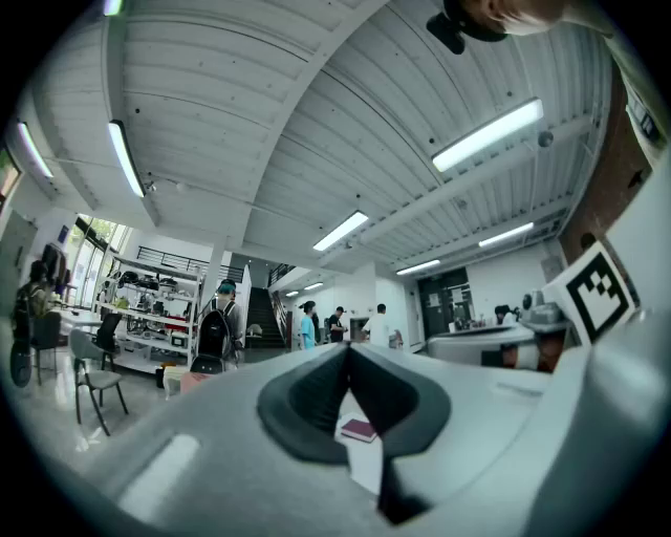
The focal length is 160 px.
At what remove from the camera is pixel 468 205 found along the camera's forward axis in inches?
83.05

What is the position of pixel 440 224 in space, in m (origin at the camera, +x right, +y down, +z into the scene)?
(1.891, -0.790, 2.686)

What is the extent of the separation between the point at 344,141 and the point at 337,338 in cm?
354.3

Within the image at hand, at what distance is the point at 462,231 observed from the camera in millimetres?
2833

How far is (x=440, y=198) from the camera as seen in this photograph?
6.053ft

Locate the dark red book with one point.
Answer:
(359, 428)

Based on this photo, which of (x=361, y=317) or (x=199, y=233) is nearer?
(x=199, y=233)

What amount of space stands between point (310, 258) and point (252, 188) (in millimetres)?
2546

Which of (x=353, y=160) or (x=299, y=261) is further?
(x=299, y=261)

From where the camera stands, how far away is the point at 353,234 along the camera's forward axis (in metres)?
3.047

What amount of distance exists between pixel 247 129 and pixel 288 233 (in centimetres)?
198.3

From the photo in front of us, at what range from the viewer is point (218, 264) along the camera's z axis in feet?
9.187

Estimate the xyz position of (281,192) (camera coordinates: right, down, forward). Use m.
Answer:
(-0.826, -1.020, 1.993)

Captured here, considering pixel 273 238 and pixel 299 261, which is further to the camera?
pixel 299 261

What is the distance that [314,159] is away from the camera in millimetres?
1564

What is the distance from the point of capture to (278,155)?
1.472 m

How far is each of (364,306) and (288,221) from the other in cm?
280.2

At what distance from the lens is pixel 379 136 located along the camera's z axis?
51.32 inches
